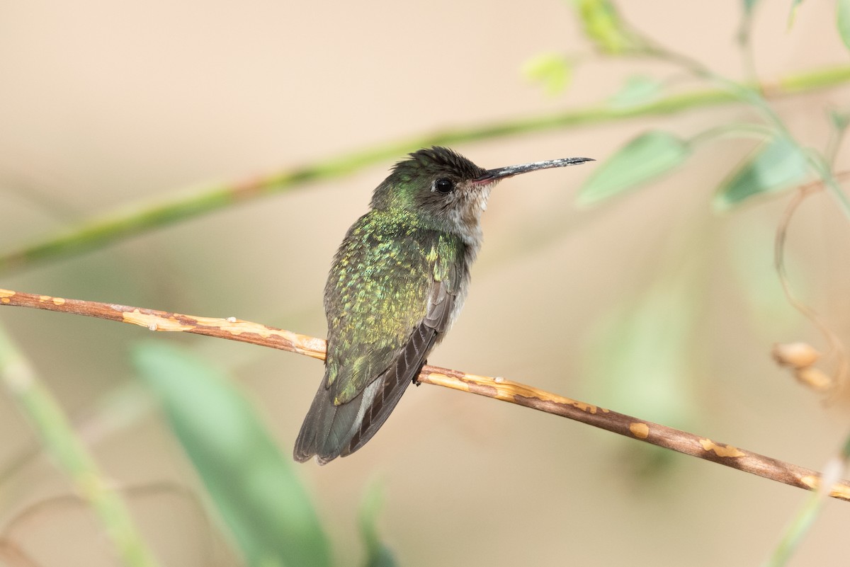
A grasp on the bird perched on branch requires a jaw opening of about 2.7 centimeters.
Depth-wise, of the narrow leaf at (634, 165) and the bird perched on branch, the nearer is the narrow leaf.
